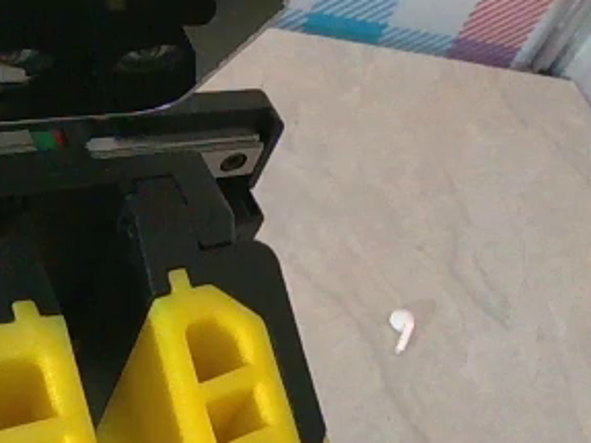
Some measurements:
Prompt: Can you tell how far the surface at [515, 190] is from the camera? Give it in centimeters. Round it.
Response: Looks like 70 centimeters.

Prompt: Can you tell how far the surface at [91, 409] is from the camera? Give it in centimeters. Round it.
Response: Looks like 16 centimeters.

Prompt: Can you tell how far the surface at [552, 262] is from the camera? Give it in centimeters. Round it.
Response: Looks like 65 centimeters.

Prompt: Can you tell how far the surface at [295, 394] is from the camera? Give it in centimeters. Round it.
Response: Looks like 14 centimeters.

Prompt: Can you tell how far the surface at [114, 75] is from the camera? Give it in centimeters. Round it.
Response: Looks like 10 centimeters.

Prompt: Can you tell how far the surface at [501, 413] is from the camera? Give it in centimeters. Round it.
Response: Looks like 52 centimeters.

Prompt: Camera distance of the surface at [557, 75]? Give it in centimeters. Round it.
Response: I'd say 92 centimeters.

